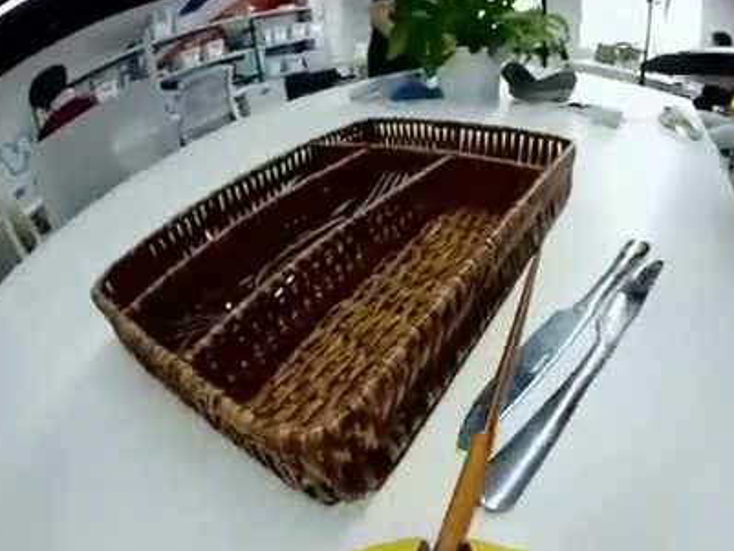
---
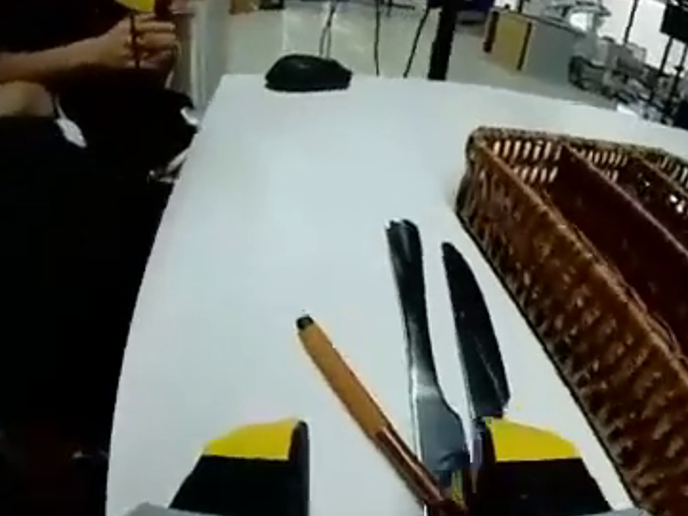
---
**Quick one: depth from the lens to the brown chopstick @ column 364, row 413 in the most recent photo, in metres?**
0.140 m

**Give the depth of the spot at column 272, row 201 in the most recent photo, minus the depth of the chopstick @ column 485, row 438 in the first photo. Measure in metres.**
0.102 m

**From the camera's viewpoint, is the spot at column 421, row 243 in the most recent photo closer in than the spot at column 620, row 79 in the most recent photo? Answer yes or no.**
yes

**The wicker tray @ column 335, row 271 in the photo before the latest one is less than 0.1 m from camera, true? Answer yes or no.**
no

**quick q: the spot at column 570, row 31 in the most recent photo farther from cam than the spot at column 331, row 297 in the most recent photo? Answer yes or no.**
yes

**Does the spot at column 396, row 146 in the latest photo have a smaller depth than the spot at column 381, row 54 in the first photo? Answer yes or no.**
yes

